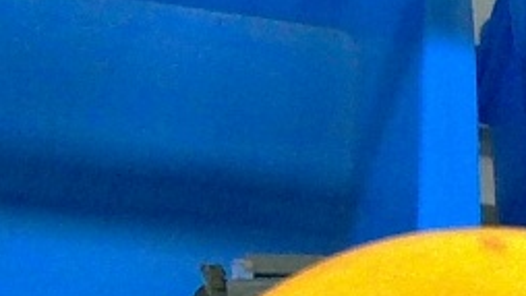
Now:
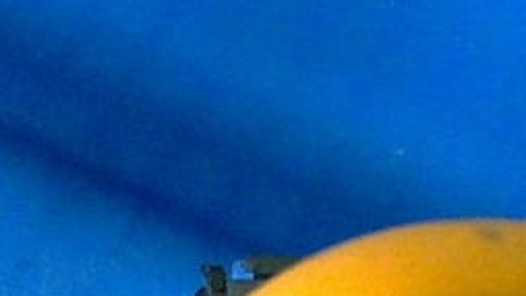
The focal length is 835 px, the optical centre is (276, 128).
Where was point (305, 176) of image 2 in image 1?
[66, 164]
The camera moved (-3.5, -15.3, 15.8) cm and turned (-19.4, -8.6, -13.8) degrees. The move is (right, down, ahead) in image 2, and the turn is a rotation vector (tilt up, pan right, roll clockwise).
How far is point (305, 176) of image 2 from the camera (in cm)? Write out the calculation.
Same point in image 1: (66, 164)
Lens distortion: small
With the camera's turn undone = (66, 164) rotated by (19.4, 8.6, 13.8) degrees = (220, -160)
Disparity in y = -160 - 176 = -336 px
Pixels from centre = -160 - 128 = -288 px
Depth = (focal length * move down - pixels from centre * move ahead) / disparity = (835 * (-15.3) - (-288) * 15.8) / (-336) = (-12775.5 - (-4550.4)) / (-336) = -8225.1 / (-336) = 24.5 cm
